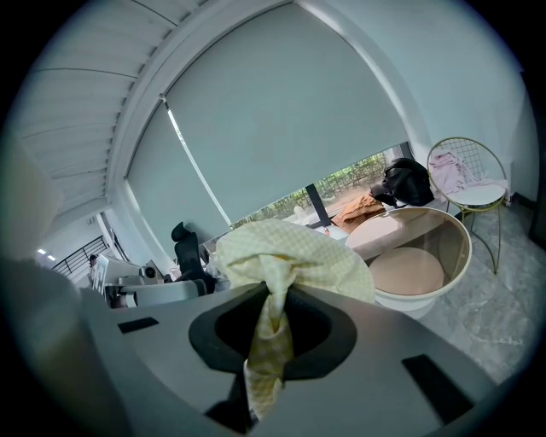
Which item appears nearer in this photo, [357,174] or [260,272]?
[260,272]

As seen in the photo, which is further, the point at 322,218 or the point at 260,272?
the point at 322,218

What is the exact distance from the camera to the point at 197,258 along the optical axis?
1.247 m

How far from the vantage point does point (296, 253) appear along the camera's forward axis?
102mm

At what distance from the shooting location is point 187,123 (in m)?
0.958

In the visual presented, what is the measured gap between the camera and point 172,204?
1.387m

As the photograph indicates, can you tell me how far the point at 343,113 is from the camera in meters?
0.691

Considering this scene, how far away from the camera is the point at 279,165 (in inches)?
37.23

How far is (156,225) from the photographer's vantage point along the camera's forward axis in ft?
5.415

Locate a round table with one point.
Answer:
(453,265)

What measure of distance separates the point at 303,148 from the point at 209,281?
1.559 meters

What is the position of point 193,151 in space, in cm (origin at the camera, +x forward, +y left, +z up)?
(106.3, 81.4, 68.7)

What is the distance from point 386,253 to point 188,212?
192.3cm

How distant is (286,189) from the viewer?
3.301ft

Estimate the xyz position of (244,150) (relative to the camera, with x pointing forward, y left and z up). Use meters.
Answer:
(0.963, 0.252, 0.573)

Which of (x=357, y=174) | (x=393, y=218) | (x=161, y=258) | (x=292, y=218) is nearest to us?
(x=393, y=218)

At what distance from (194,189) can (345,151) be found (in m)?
1.435

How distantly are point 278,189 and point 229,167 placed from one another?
0.473 metres
